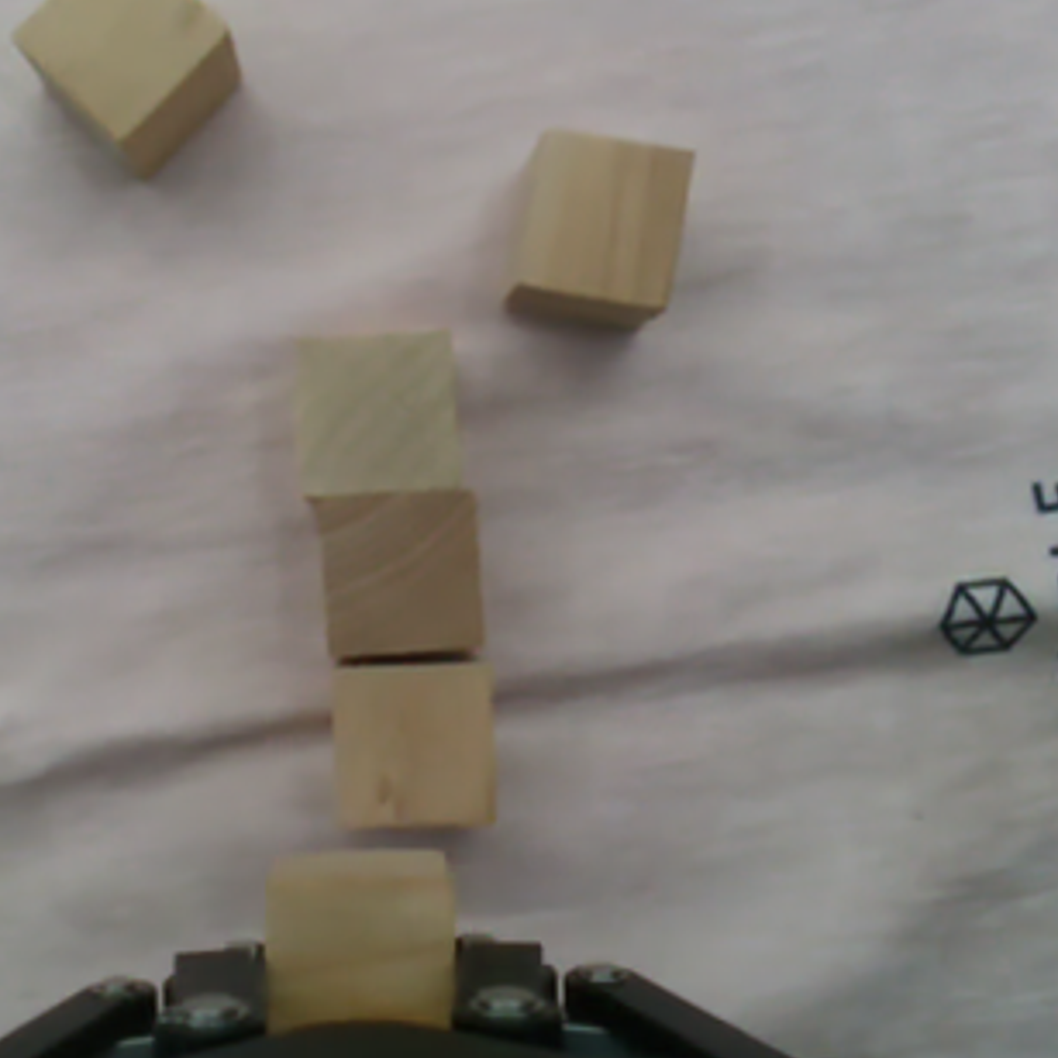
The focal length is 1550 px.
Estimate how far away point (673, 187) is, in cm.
29.1
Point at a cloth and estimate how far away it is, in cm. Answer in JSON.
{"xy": [977, 863], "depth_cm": 31.6}
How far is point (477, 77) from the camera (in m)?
0.319
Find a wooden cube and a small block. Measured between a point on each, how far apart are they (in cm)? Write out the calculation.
Wooden cube: at (411, 708), depth: about 29.1 cm
Small block: at (401, 553), depth: about 29.0 cm
Gap across the image: about 2.9 cm
Depth gap = 29.1 - 29.0 = 0.1 cm
Straight-line distance = sqrt(gap across the image^2 + depth gap^2) = sqrt(2.9^2 + 0.1^2) = 2.9 cm
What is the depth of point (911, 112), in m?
0.318
